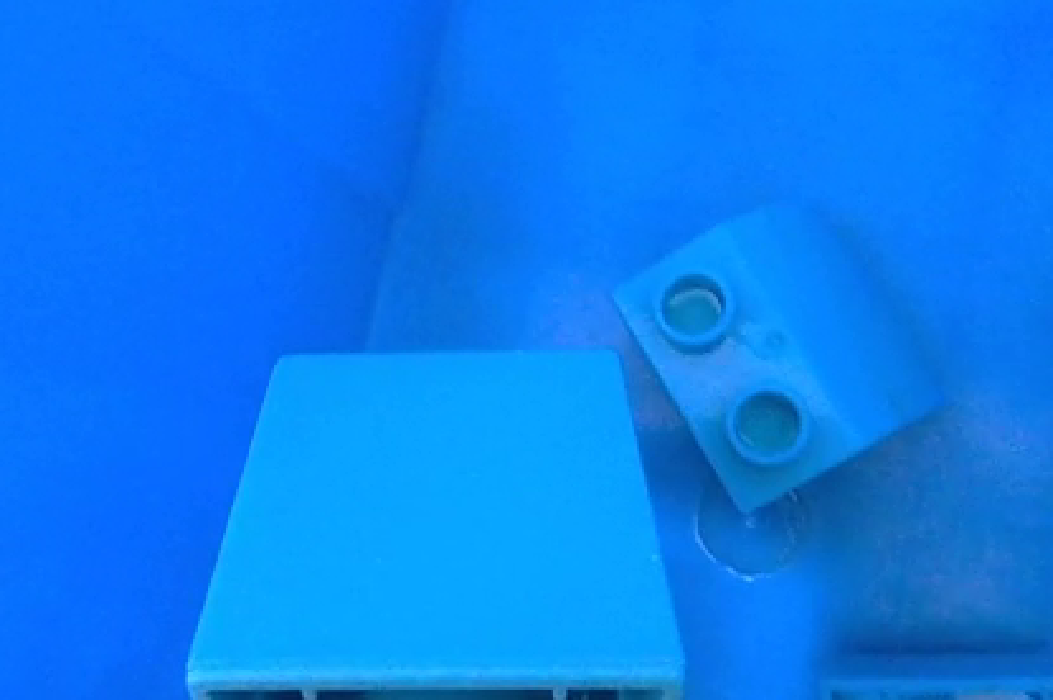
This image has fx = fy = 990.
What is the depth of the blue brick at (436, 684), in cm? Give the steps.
Physical span ≈ 3.0 cm
Opposite edges: (191, 684), (678, 684)
Span in the image = 678 - 191 = 487 px
Distance from the camera = focal length × physical span / span in the image = 990 × 3.0 / 487 = 6.1 cm
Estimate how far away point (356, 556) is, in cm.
6.8
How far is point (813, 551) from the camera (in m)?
0.139
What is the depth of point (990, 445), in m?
0.134
